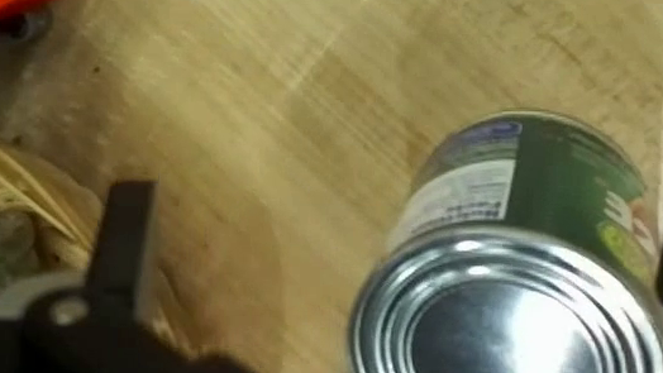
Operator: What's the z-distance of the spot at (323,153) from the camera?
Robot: 28.0cm.
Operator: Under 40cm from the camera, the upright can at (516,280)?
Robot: Yep.
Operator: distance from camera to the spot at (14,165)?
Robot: 23.0cm.
